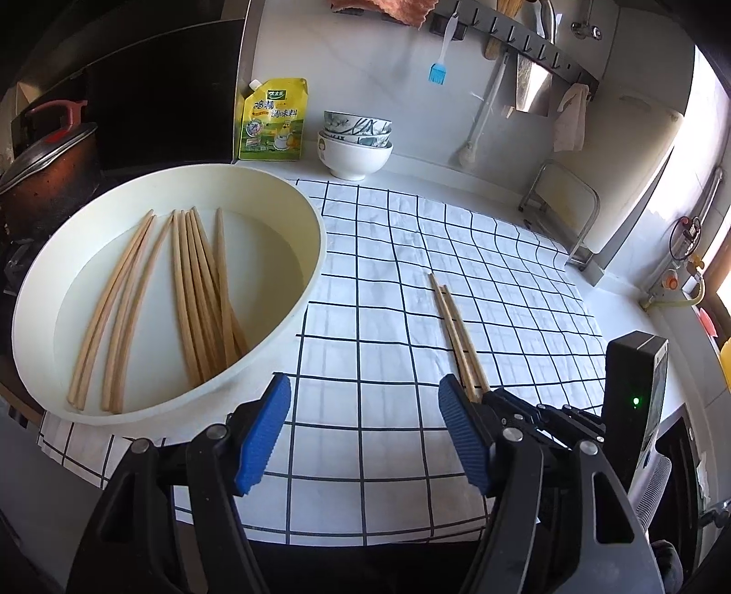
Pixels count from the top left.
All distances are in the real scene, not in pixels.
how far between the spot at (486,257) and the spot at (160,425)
About 42.7 cm.

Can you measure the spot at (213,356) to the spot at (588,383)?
About 40.8 cm.

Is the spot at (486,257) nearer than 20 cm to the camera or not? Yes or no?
No.

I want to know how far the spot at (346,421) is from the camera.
About 19.0 cm.

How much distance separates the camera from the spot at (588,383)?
About 26.6 cm.

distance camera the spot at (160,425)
About 10.2 cm.

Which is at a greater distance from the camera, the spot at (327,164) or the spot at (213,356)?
The spot at (327,164).

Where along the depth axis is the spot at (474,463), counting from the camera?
About 7.1 cm.

